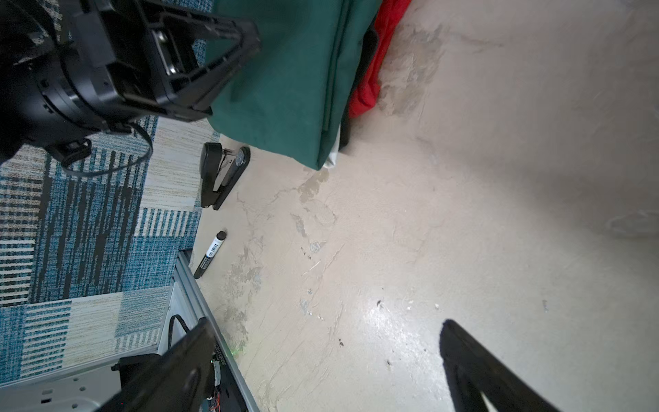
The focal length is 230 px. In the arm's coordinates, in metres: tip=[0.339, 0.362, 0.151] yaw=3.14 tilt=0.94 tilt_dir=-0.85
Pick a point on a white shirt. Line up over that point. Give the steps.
White shirt: at (331, 157)
Spot straight below the gripper: (431, 291)
Gap right in the picture ≈ -0.081 m
Gap up in the picture ≈ 0.123 m
Picture right, in the arm's axes = (cos(yaw), sin(yaw)) = (cos(3.14), sin(3.14)) = (-1.000, 0.002)
Picture up, in the arm's axes = (-sin(yaw), cos(yaw)) = (-0.002, -1.000)
Move = gap right × picture right + gap up × picture up = -0.081 × (-1.000, 0.002) + 0.123 × (-0.002, -1.000) = (0.081, -0.123) m
New position = tip + move = (0.339, 0.362) + (0.081, -0.123) = (0.420, 0.239) m
Distance to move = √(0.081² + (-0.123)²) = 0.147 m
Lined up already (within 0.02 m)? 0.147 ≥ 0.02, so no
